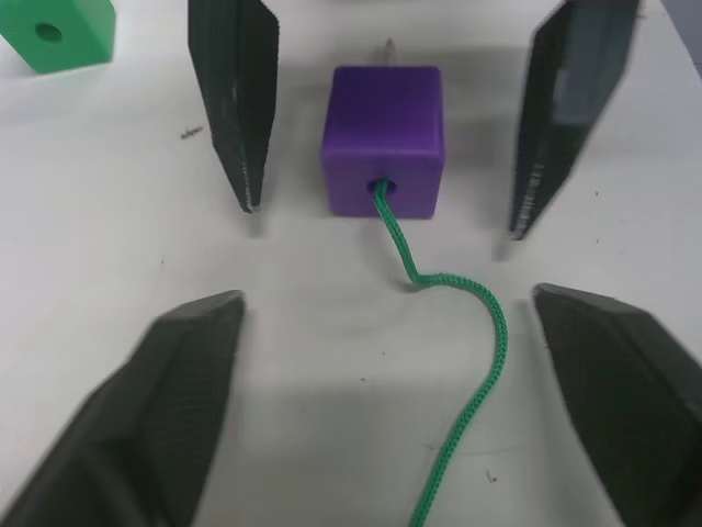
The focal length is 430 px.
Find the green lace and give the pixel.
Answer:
[500, 349]

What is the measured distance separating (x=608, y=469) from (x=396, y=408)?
0.144 feet

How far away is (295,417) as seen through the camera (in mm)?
101

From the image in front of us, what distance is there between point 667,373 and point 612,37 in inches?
2.38

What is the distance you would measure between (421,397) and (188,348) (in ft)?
0.186

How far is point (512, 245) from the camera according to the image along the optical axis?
116 millimetres

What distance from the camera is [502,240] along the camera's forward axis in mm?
117

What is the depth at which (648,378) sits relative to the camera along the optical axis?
62mm

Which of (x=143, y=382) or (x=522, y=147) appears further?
(x=522, y=147)

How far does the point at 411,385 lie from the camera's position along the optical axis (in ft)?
0.339

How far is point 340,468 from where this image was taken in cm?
9.6

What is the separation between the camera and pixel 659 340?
0.066 m

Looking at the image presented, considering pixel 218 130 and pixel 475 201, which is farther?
pixel 475 201

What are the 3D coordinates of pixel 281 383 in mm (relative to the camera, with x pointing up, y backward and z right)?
(-29, -104, -17)

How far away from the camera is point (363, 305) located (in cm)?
11.2

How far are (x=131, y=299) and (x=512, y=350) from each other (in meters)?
0.100

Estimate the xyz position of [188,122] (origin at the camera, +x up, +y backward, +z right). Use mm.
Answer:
(46, -143, -54)

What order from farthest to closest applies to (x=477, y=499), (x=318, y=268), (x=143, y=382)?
(x=318, y=268)
(x=477, y=499)
(x=143, y=382)
